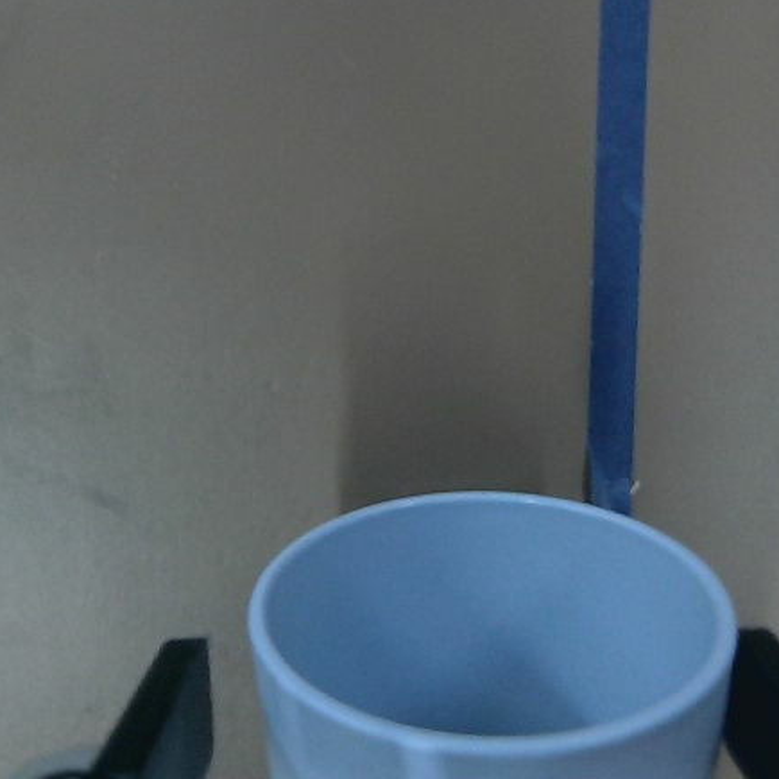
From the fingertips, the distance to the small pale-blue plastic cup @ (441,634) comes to 10 millimeters.
